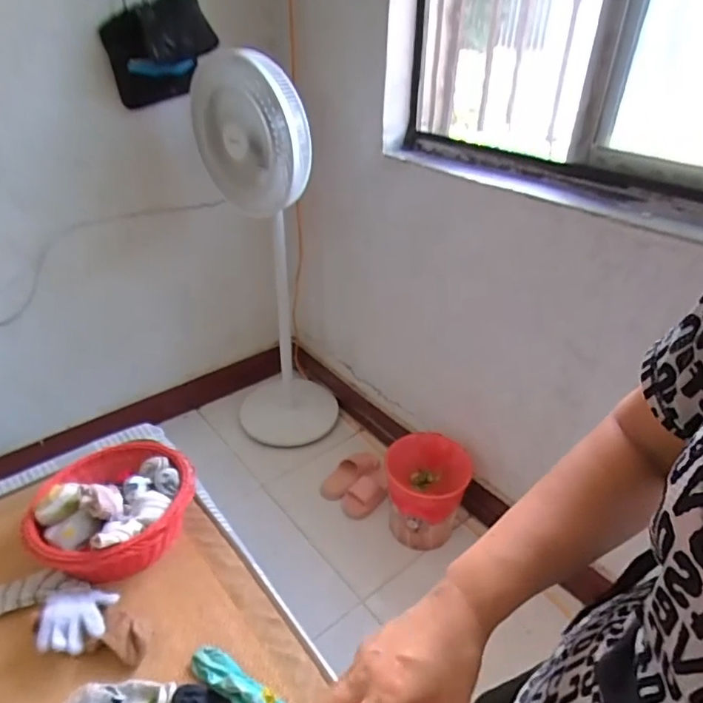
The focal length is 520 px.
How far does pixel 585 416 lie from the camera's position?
113.9 centimetres

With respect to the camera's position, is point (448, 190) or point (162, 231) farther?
point (162, 231)

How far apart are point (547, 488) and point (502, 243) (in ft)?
2.829

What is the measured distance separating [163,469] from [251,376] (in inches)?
43.50

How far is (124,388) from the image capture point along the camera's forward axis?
1.819m

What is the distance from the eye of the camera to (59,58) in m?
1.259

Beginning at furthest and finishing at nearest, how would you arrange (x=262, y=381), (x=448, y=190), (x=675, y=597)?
(x=262, y=381), (x=448, y=190), (x=675, y=597)

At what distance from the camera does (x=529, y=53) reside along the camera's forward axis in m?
1.525

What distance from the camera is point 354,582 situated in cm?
138.0

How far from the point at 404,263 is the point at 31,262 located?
1.071 meters

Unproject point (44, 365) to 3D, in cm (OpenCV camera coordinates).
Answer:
(-95.5, 4.3, 160.7)

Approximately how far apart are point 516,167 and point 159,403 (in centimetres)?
146.0

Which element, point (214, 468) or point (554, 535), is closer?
point (554, 535)

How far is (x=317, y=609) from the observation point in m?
1.317

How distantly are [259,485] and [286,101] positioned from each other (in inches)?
43.21

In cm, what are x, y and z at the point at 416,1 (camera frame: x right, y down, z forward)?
(18.4, -99.3, 146.5)

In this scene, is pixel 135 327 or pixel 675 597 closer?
pixel 675 597

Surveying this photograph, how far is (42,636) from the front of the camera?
0.752m

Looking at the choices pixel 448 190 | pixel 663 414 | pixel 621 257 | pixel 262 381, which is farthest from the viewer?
pixel 262 381

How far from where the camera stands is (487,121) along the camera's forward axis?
5.114 feet

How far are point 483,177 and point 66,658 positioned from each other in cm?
123.3

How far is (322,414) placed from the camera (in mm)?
1890

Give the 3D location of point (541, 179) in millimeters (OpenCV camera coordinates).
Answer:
(411, -373, 1118)
